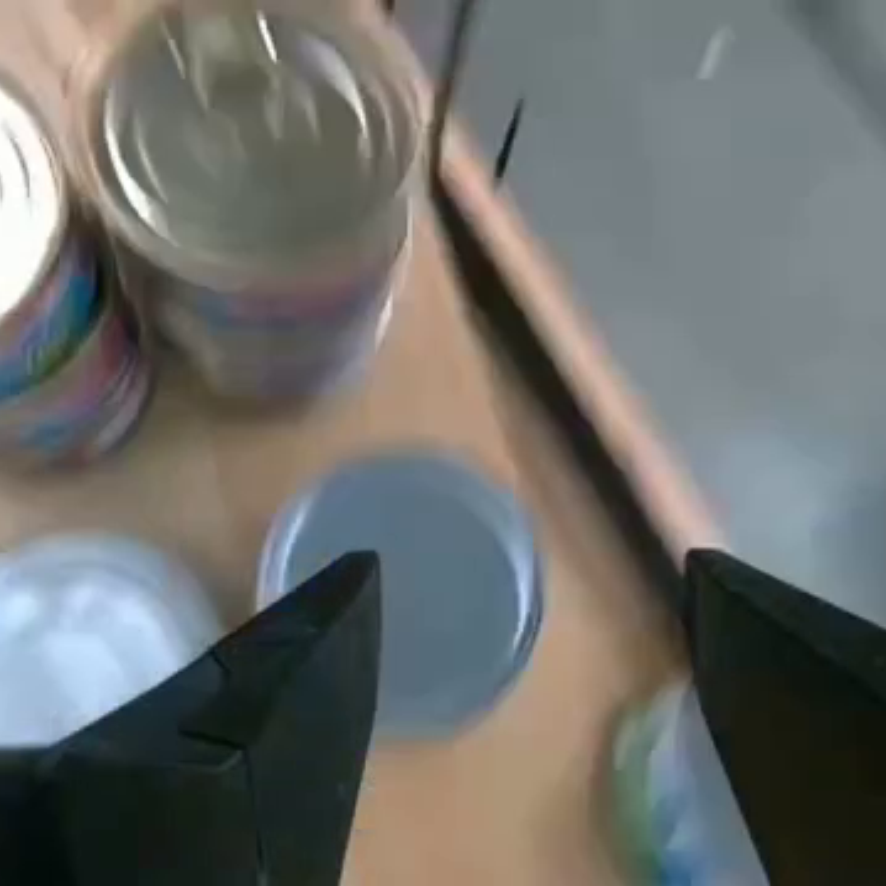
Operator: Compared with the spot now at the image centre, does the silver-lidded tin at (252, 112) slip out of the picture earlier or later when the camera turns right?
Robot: earlier
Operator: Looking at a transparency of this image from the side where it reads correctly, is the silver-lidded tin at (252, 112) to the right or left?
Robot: left
